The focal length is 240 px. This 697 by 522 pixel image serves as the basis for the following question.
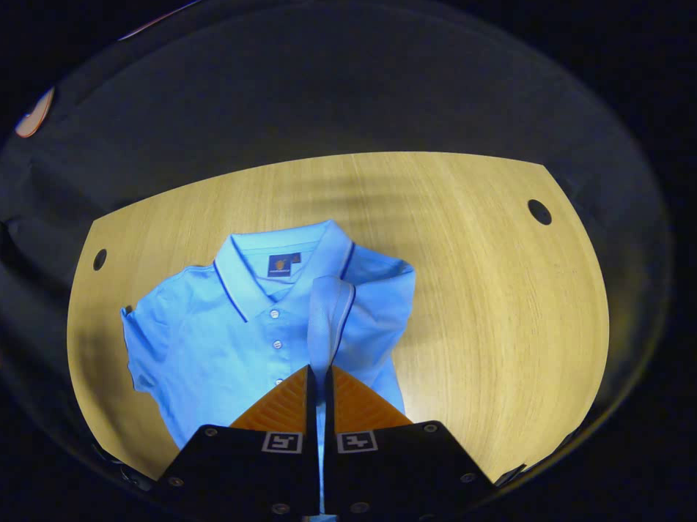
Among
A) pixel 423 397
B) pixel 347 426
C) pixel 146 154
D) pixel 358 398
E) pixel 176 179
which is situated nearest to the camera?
pixel 347 426

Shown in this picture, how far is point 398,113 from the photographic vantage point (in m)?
0.27

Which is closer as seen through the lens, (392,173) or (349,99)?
(349,99)

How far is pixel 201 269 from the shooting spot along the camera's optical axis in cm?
27.0

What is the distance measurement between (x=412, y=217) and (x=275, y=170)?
0.24 m

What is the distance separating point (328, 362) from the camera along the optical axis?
5.29 inches

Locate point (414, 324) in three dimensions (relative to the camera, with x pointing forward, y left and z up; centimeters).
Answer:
(24.7, -7.6, -8.0)

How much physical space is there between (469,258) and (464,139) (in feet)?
0.82

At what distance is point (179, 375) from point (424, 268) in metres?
0.35

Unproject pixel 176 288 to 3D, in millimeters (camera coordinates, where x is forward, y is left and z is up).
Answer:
(259, 235, -43)

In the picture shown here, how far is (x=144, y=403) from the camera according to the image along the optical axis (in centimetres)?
18.4

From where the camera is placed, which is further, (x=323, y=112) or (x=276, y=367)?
(x=323, y=112)

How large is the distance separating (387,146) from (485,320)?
33.4 cm

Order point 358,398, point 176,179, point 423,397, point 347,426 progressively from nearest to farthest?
point 347,426
point 358,398
point 423,397
point 176,179

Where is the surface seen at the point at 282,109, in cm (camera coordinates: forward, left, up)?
(24.1, 7.8, 23.0)

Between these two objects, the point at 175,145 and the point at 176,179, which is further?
the point at 176,179

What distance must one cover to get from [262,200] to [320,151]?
0.14 metres

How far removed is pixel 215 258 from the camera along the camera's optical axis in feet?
0.90

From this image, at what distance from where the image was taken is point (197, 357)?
0.727 ft

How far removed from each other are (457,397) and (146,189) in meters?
0.66

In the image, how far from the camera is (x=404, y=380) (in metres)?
0.22

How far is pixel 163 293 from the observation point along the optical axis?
25.6 cm

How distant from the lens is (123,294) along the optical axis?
0.866 feet
